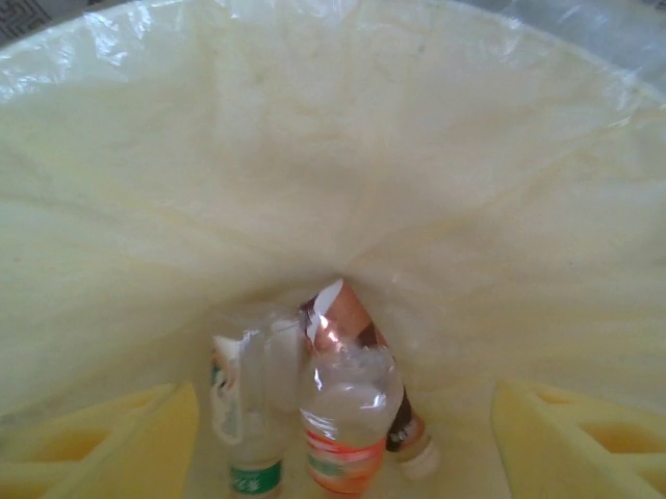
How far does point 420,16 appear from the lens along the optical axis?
0.333ft

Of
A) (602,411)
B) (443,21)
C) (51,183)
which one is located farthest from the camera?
(51,183)

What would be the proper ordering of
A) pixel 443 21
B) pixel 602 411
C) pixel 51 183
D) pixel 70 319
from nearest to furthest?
pixel 602 411 → pixel 443 21 → pixel 51 183 → pixel 70 319

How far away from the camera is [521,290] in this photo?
0.170m

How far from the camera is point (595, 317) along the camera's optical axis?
0.148m

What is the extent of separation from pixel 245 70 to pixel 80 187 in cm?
6.9

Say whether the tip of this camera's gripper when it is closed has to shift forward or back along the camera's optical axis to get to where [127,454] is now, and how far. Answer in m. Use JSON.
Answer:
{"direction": "back", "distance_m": 0.033}

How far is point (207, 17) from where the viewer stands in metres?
0.108

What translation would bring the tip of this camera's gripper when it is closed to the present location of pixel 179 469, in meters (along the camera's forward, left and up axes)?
(-0.014, 0.033, -0.009)

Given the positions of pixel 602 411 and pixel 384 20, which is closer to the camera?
pixel 602 411

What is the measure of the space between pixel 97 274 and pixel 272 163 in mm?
88

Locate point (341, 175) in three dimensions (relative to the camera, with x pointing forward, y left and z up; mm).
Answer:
(167, -2, 31)

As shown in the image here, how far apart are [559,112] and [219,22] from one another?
94mm

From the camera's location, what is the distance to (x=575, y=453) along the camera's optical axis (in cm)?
6.1

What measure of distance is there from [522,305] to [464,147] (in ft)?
0.266

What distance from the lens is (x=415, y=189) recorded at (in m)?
0.162

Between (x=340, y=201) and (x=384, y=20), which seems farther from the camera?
(x=340, y=201)

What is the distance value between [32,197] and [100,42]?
0.054m

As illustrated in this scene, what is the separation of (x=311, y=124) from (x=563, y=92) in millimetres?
80

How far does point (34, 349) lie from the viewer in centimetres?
16.3

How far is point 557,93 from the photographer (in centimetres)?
10.1

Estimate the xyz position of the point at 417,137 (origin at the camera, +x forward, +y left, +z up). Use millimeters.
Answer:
(137, -28, 38)

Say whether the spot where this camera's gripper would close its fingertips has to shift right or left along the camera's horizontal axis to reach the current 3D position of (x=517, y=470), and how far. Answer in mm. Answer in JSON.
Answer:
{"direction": "right", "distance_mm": 34}

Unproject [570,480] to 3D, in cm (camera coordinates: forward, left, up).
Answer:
(6.2, -3.6, -3.6)

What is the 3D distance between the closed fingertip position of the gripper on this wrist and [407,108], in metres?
0.088

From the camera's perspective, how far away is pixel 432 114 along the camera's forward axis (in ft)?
0.413

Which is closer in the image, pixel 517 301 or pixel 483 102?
pixel 483 102
